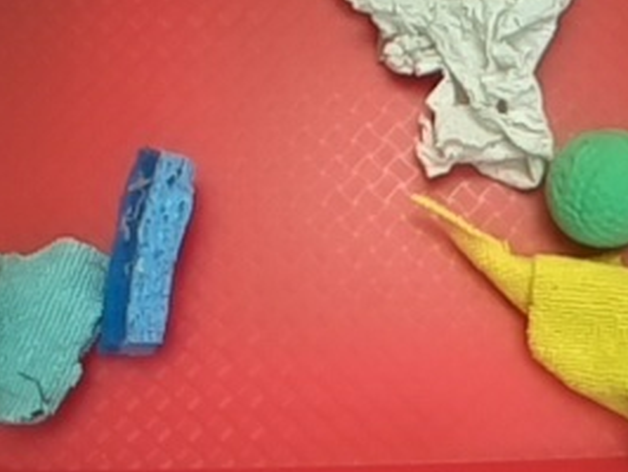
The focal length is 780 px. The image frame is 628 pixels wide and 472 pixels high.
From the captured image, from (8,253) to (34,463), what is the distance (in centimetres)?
7.6

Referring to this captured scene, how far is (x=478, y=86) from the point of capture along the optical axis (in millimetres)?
264

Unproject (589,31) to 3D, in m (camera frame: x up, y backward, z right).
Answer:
(0.077, -0.286, 0.101)

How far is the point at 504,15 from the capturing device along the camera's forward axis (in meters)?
0.256

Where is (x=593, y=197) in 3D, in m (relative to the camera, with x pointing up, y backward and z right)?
(0.014, -0.246, 0.090)

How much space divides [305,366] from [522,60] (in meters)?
0.129

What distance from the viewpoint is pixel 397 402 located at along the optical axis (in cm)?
27.4

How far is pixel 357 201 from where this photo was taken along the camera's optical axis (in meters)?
0.286

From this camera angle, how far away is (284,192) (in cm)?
28.9

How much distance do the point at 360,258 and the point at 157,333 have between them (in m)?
0.075

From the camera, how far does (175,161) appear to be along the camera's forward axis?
0.894 feet

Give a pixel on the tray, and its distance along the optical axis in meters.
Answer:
(421, 463), 0.270 meters

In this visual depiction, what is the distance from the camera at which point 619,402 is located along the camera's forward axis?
0.251 meters

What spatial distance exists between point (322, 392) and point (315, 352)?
15 mm

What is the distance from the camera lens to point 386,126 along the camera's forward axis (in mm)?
289
